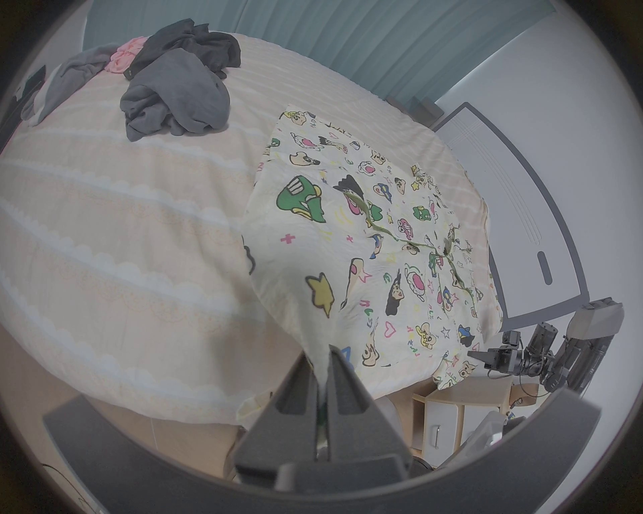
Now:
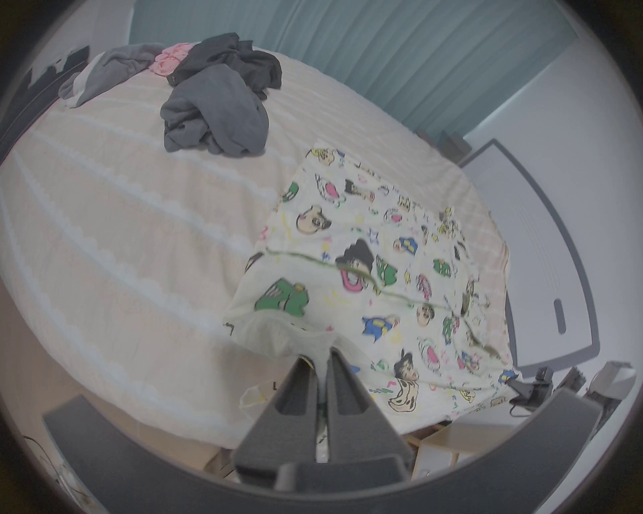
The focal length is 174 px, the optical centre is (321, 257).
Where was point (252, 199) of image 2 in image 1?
[219, 172]
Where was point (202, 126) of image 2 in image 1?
[162, 109]
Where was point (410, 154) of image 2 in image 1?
[380, 120]
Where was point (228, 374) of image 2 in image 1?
[217, 345]
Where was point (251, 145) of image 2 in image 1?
[213, 121]
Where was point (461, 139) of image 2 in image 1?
[433, 104]
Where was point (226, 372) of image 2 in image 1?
[215, 343]
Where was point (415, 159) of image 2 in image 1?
[386, 124]
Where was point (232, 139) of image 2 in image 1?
[194, 117]
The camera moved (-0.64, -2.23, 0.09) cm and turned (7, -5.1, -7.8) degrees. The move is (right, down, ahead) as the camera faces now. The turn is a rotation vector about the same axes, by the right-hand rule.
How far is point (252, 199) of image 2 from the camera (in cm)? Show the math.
Match in image 1: (219, 172)
Lens distortion: too large to triangulate
Depth by eye ≈ 18.7 cm
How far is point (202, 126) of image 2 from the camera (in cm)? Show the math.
Match in image 1: (162, 109)
Lens distortion: too large to triangulate
Depth by eye ≈ 15.4 cm
